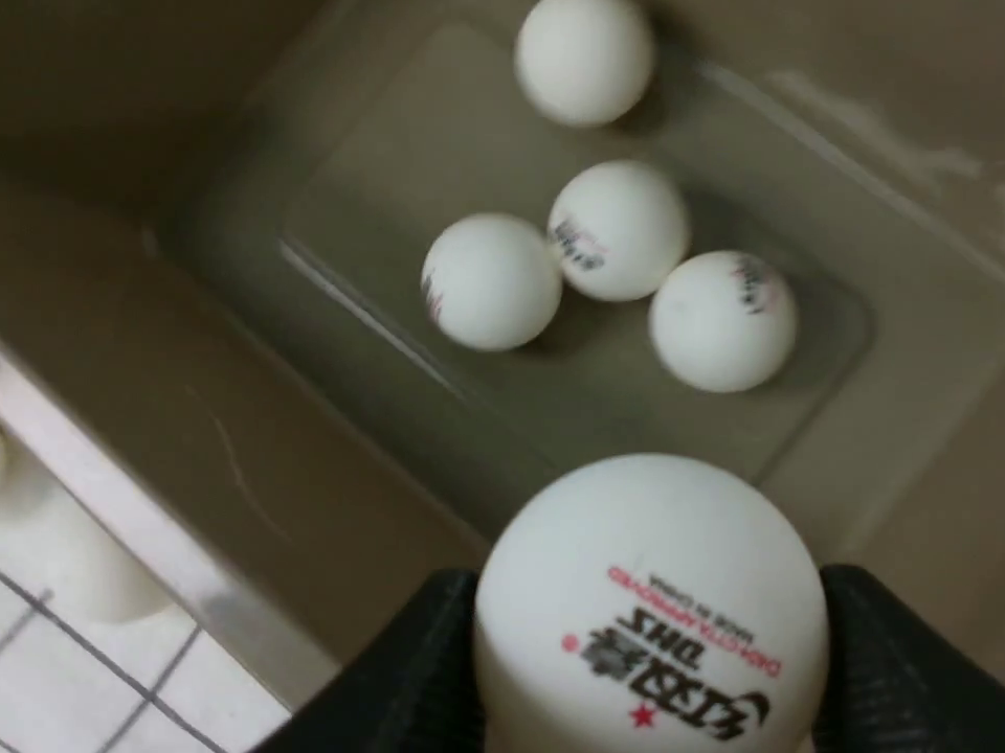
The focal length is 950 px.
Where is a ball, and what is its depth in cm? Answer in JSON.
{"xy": [651, 639], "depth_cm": 9.0}
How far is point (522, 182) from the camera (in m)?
0.314
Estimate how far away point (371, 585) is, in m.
0.238
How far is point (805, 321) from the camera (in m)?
0.294
